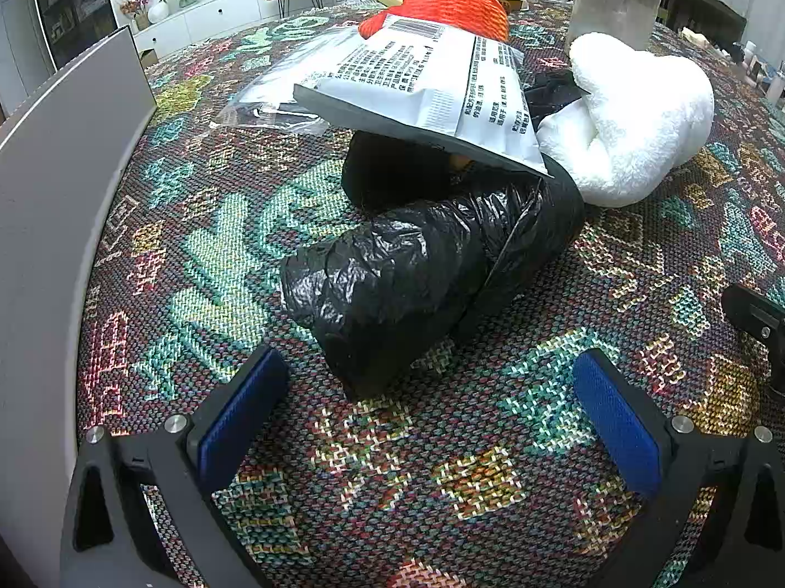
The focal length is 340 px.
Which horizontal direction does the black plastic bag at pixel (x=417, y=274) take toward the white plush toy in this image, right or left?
Right
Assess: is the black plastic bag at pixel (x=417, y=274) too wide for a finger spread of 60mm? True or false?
False
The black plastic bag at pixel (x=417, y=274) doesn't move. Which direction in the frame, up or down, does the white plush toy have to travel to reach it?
Down
